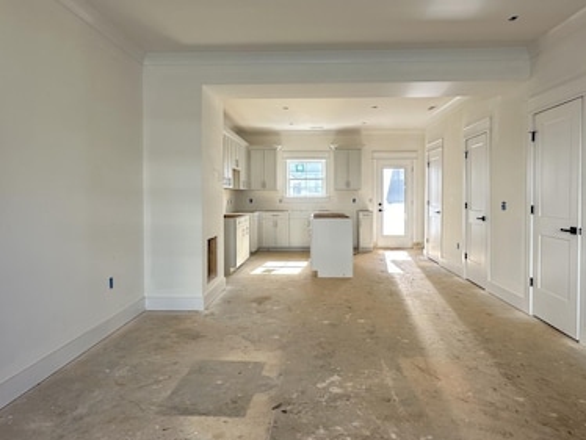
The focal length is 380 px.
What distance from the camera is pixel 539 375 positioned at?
2611mm

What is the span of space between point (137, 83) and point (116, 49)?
1.47 ft

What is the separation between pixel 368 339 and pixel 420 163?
5681 mm

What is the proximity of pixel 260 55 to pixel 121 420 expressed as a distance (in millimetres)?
3250

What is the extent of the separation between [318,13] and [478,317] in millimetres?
3158

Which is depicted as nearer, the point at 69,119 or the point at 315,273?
the point at 69,119

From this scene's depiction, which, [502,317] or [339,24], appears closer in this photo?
[339,24]

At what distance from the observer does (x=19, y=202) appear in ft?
7.74

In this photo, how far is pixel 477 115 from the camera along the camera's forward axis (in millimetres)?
4899

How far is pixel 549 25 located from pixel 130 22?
3.56 metres

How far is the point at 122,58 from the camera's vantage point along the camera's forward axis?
3529mm

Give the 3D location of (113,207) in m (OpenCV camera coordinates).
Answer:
(-1.58, -0.13, 3.44)

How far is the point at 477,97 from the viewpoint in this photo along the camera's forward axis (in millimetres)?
4864

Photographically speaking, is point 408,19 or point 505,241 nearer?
point 408,19

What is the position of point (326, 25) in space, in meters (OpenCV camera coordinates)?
(0.29, -1.65, 3.15)

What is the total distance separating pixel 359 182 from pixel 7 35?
6576 millimetres

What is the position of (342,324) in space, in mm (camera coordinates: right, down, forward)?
(472, 963, 3643)

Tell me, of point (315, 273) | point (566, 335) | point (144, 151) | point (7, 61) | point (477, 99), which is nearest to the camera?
point (7, 61)

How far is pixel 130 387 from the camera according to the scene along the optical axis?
8.28 feet

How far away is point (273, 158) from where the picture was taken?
807 cm

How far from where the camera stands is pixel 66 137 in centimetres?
277

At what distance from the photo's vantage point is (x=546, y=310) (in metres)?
3.57

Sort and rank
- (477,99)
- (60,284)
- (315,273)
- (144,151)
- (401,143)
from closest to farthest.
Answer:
(60,284) < (144,151) < (477,99) < (315,273) < (401,143)
